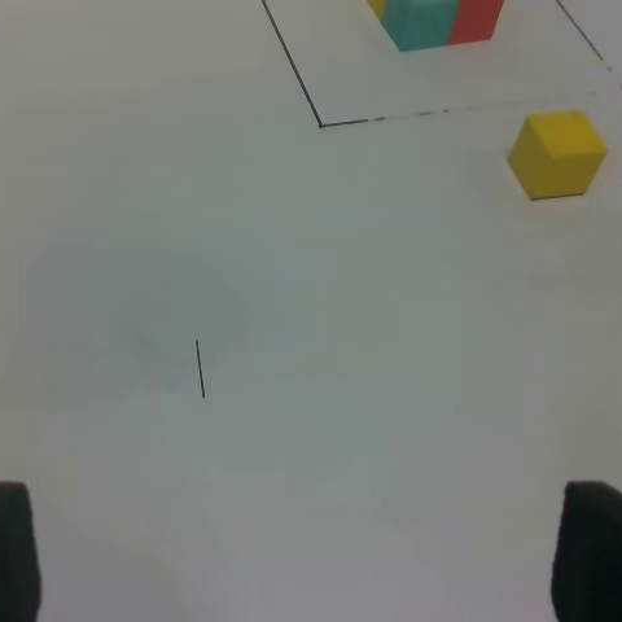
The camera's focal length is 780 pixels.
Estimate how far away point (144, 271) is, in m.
0.454
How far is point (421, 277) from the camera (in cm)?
46.7
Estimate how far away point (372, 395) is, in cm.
41.7
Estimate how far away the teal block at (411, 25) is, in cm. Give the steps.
Physical size ≈ 5.2 cm
Edges: (384, 25), (452, 25)
Size in pixels = 452 - 384 = 68 px
Depth = focal length · physical size / size in pixels = 780 · 5.2 / 68 = 59.6 cm
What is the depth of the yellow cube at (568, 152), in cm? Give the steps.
Physical size ≈ 6.1 cm
Edges: (509, 159), (607, 149)
Size in pixels = √((607 - 509)² + (159 - 149)²) = 99 px
Depth = focal length · physical size / size in pixels = 780 · 6.1 / 99 = 48.1 cm
